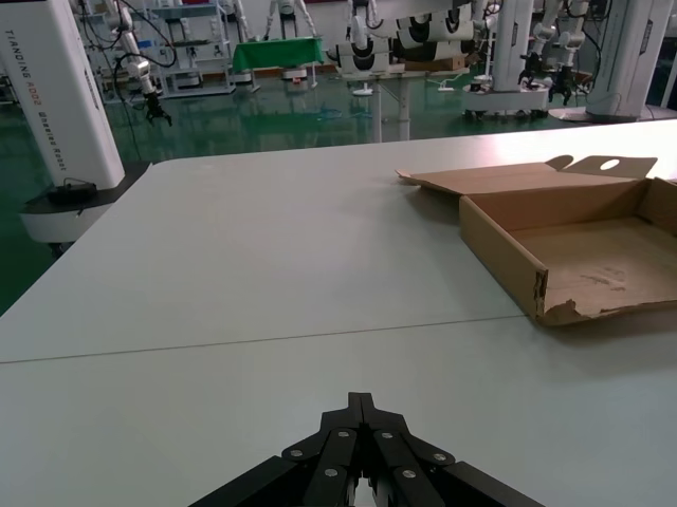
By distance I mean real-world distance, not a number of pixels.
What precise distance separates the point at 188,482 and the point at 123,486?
4.2cm

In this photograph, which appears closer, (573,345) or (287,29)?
(573,345)

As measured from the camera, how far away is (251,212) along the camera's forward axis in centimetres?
61.2

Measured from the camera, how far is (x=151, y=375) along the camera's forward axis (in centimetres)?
33.9

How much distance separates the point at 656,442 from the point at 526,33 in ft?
11.634

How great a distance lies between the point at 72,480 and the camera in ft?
0.862

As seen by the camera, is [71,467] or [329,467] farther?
[71,467]

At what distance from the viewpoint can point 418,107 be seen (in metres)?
4.025

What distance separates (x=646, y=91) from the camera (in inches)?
122.75

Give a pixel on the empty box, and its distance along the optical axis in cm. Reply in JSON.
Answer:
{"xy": [582, 248], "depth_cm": 45.8}

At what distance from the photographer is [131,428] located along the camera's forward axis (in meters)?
0.294

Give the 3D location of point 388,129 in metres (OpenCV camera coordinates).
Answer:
(0.371, -0.855, 2.902)

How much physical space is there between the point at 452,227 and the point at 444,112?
3618 mm

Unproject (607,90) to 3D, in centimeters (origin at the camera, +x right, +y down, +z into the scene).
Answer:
(212.9, -126.3, 321.0)

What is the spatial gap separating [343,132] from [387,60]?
4.651ft

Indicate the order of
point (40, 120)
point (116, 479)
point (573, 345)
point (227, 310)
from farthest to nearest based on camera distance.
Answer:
1. point (40, 120)
2. point (227, 310)
3. point (573, 345)
4. point (116, 479)

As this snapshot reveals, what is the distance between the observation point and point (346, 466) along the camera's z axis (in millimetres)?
104

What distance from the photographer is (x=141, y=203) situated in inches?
26.63
